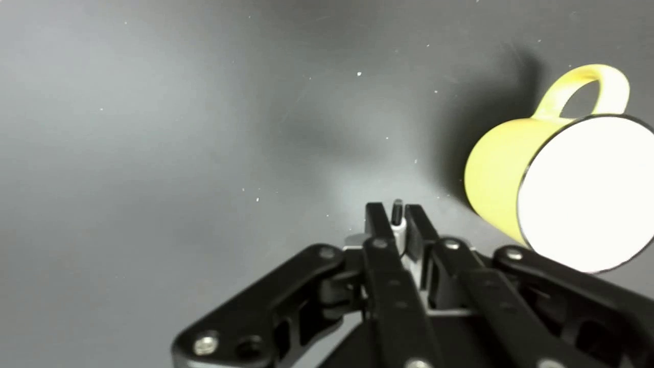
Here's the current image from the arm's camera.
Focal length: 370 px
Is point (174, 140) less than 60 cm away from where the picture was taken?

Yes

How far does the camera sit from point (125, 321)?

Somewhere near 29.7 cm.

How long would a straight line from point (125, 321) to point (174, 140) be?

Somewhere around 15.1 cm.

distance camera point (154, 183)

Its depth is about 27.9 cm.

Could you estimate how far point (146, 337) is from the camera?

Point (146, 337) sits about 30.2 cm away.

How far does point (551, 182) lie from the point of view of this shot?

It's 21.5 cm away.

